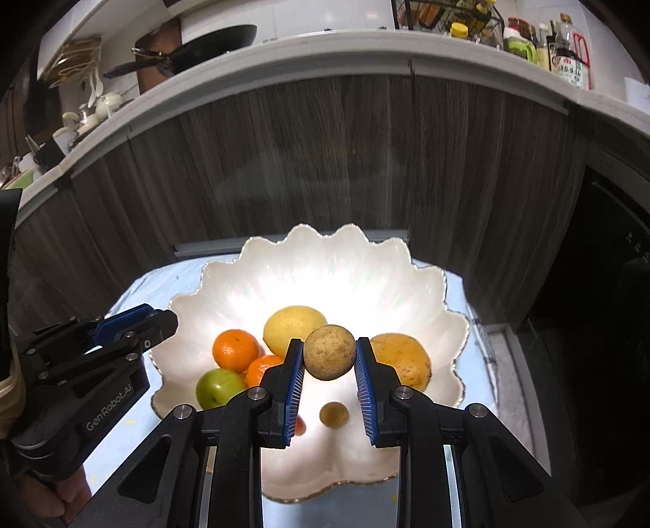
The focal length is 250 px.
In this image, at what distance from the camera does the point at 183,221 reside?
513 mm

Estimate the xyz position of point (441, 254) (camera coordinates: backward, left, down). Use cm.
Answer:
(-51.5, -25.1, -5.7)

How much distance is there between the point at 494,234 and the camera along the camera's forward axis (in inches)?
18.17

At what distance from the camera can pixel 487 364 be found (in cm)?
20.3

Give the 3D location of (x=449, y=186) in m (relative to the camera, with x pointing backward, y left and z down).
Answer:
(-0.410, -0.229, -0.176)

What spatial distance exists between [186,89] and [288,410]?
19.52 inches

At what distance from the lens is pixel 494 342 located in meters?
0.716

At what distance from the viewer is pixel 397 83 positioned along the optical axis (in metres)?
0.298

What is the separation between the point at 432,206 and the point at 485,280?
26.8cm

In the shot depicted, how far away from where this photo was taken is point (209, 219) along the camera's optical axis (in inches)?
19.99

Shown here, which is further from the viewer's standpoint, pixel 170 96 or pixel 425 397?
pixel 170 96

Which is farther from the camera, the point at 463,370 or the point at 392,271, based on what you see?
the point at 392,271

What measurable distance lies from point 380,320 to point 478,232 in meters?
0.369

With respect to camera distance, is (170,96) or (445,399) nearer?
(445,399)

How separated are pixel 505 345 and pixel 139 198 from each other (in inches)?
47.04

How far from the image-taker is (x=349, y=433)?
178 mm

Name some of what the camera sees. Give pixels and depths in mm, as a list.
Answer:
- green apple (219,388): 174 mm
- lemon (294,327): 210 mm
- tan round fruit (328,351): 106 mm

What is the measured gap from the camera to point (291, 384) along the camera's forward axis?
0.284 feet
